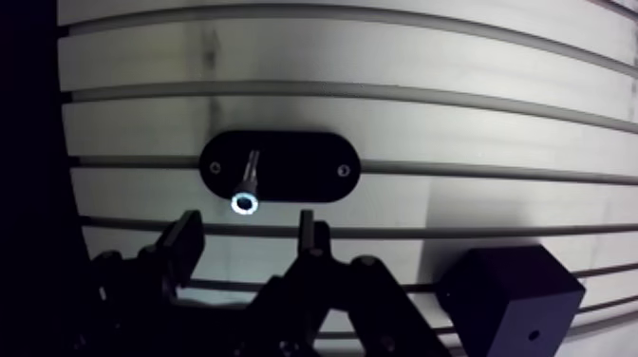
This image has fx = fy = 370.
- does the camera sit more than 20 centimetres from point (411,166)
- Yes
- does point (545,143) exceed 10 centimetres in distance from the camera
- Yes
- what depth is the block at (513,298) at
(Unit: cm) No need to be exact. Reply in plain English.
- From where the picture was taken, the block at (513,298) is about 20 centimetres away.
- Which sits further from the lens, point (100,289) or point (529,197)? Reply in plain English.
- Of the pair point (529,197) and point (100,289), the one farther out is point (529,197).
